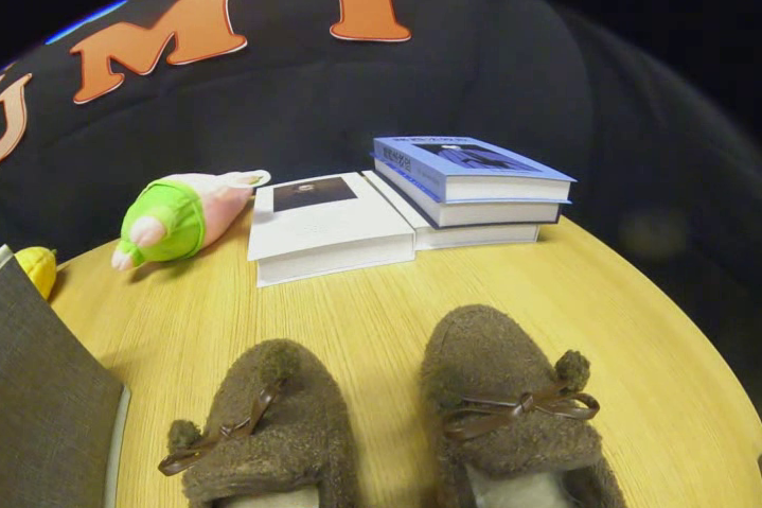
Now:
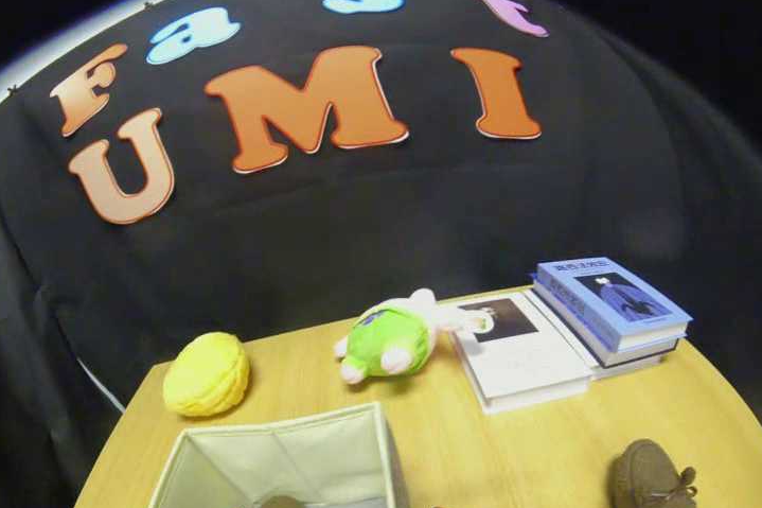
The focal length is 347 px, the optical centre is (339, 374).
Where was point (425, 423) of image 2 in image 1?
[183, 305]
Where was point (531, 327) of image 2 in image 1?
[350, 195]
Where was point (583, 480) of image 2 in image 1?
[381, 373]
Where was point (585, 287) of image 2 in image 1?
[421, 149]
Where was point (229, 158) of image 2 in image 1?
[72, 94]
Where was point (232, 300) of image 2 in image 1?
[70, 222]
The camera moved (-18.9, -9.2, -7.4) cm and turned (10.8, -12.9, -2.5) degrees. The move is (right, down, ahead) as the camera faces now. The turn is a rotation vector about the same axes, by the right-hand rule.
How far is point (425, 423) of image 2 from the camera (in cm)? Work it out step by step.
Same point in image 1: (183, 305)
Lens distortion: too large to triangulate
Depth by eye: about 43.4 cm
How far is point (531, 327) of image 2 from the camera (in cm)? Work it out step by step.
Same point in image 1: (350, 195)
Lens distortion: too large to triangulate
Depth by eye: about 48.3 cm
